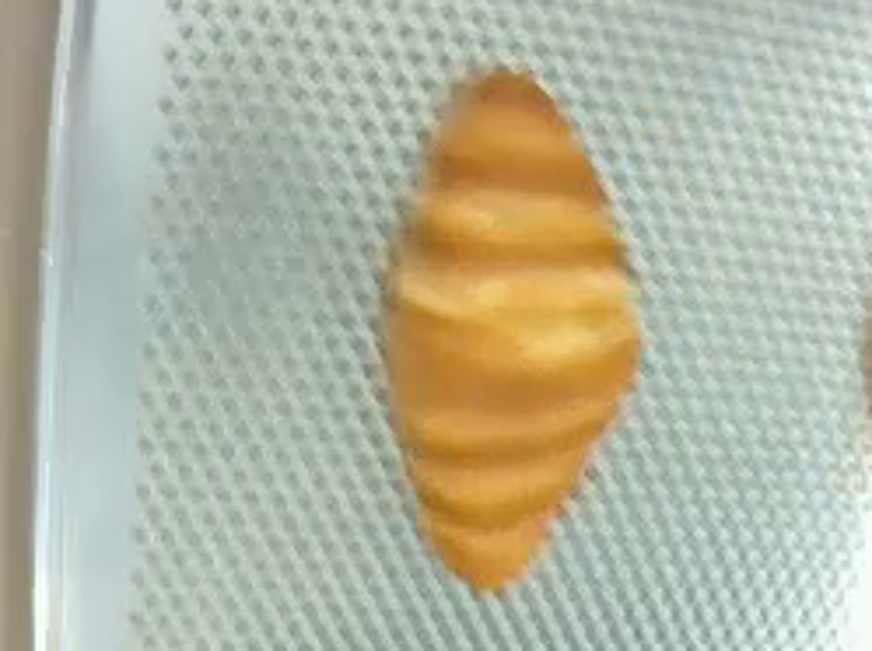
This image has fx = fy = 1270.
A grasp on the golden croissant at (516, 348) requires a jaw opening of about 3 inches.
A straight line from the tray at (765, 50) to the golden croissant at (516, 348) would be 5 inches long.
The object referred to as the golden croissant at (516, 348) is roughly 6 inches long.
